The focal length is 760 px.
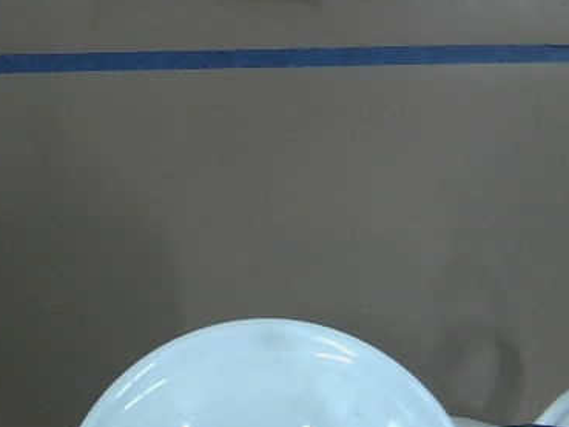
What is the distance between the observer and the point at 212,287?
357 millimetres

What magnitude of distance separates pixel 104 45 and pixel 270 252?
0.442ft

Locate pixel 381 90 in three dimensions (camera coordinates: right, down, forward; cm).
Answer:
(4.8, -6.1, 37.4)

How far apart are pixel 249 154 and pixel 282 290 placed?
2.68 inches

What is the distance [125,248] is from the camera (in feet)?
1.185

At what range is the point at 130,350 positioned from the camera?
351mm

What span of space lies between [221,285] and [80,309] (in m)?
0.067

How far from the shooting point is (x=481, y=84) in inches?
14.75

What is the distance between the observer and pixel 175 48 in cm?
37.9

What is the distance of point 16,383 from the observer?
349 millimetres

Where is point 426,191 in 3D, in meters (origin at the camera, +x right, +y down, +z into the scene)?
(0.068, -0.010, 0.364)

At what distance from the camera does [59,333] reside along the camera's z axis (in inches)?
13.88

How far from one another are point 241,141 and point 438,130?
9.7 cm

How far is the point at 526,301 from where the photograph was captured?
13.92 inches

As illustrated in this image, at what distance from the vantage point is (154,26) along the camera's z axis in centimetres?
38.2

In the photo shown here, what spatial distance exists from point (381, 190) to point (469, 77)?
7.3 centimetres

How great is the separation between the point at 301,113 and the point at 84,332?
0.484 feet

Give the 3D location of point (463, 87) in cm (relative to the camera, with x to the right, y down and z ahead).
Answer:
(8.9, -6.3, 37.4)
